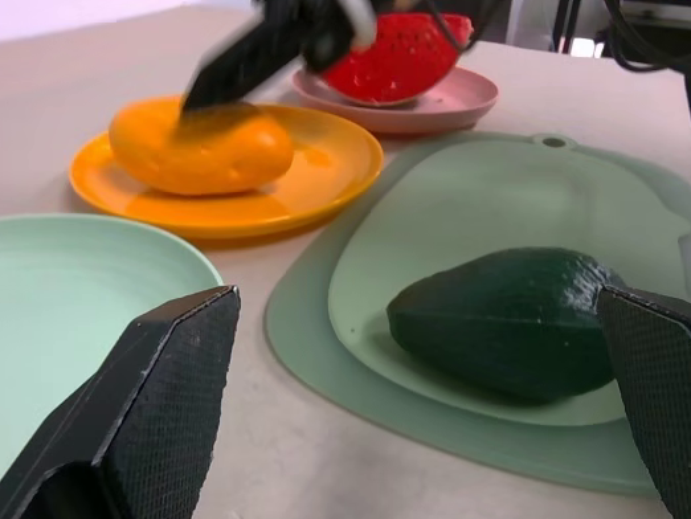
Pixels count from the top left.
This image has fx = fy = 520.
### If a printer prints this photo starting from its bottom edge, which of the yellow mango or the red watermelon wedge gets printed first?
The yellow mango

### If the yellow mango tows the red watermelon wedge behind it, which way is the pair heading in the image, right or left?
Left

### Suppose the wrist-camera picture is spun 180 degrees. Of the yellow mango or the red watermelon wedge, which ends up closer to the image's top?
The yellow mango

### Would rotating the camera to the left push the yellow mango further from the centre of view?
No

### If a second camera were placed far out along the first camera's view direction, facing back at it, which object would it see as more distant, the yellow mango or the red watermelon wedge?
The yellow mango

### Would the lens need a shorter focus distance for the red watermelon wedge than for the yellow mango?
No

